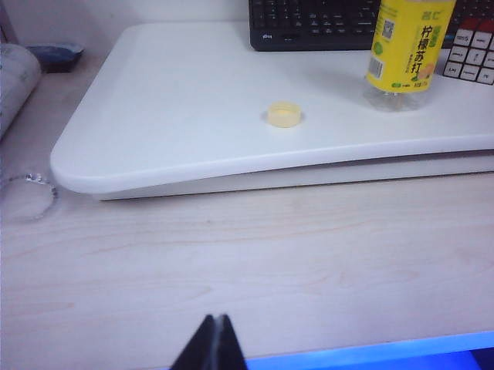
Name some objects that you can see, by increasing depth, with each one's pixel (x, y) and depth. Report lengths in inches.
yellow labeled plastic bottle: [409, 35]; 12.7 in
yellow bottle cap: [283, 114]; 13.6 in
Rubik's cube: [471, 57]; 16.5 in
black keyboard: [275, 25]; 21.3 in

